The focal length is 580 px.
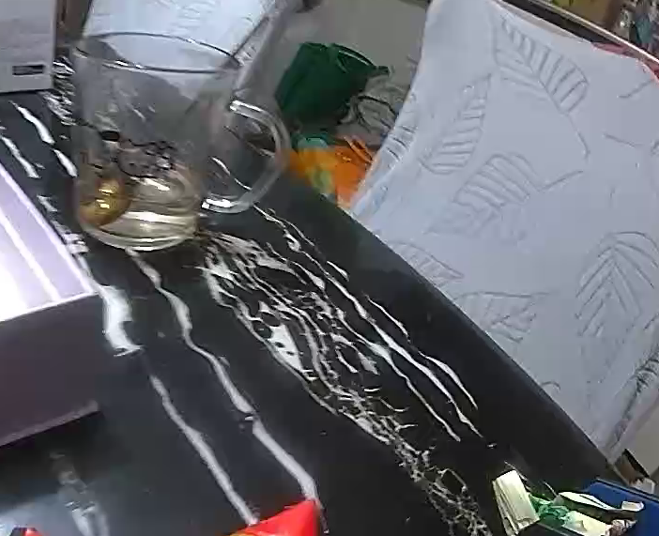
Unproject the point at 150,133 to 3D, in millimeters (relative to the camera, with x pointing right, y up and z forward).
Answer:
(-83, 67, 267)

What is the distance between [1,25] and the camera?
1.461 ft

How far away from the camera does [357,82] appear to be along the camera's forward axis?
6.950 ft

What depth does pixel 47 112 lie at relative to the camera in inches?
18.19

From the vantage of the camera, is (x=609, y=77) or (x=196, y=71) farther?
(x=609, y=77)

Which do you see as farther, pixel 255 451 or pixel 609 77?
pixel 609 77

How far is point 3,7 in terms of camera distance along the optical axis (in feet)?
1.44

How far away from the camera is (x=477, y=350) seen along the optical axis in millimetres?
338

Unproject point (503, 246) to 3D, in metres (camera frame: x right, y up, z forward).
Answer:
(0.181, 0.028, 0.581)

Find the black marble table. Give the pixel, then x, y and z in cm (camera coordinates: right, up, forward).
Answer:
(265, 341), at (-3.1, -3.6, 27.9)

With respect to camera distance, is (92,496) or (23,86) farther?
(23,86)

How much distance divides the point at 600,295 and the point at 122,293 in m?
0.45

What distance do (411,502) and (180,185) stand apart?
19.3cm

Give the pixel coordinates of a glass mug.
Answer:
(161, 144)

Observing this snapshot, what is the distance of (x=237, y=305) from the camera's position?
0.967 ft

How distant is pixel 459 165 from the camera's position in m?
0.62

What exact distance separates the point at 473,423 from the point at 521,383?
6.4cm

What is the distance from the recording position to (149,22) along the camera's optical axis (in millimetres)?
780

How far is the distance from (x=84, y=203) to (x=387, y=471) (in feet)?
0.69
